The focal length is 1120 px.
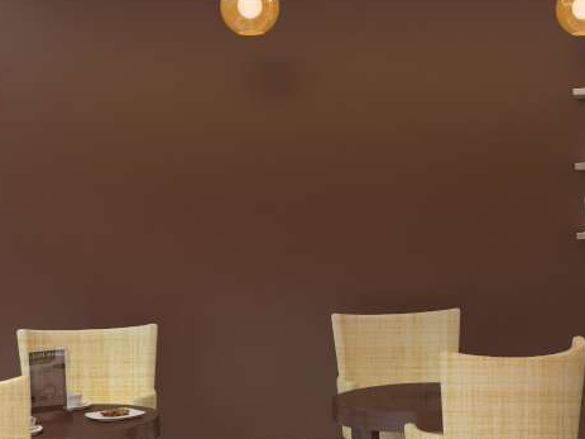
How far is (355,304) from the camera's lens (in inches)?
283

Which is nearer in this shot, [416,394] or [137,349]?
[416,394]

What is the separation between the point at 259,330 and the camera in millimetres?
7208

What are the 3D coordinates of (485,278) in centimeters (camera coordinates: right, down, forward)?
(123, 38, 706)

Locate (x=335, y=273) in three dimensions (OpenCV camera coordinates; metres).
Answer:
(0.28, 0.35, 7.19)

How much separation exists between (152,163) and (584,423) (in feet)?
10.4

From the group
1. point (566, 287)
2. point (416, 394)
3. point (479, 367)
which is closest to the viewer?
point (479, 367)

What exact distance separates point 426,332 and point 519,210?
45.8 inches

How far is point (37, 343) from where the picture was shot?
19.9 ft

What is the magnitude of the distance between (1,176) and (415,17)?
276 centimetres

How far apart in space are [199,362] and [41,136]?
1721 mm

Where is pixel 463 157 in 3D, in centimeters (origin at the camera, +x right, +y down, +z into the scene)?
(108, -39, 709)

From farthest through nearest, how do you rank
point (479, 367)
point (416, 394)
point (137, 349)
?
1. point (137, 349)
2. point (416, 394)
3. point (479, 367)

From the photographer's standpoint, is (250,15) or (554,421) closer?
(554,421)

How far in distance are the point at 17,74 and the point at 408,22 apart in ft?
8.06

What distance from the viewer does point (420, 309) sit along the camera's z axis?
23.4 feet

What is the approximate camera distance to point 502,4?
23.1 ft

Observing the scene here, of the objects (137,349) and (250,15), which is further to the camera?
(137,349)

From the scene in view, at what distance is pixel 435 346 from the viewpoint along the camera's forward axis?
6.33 meters

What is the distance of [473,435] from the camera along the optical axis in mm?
4247

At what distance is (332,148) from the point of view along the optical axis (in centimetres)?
719

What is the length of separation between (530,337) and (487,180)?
3.39ft

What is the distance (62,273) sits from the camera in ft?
23.5
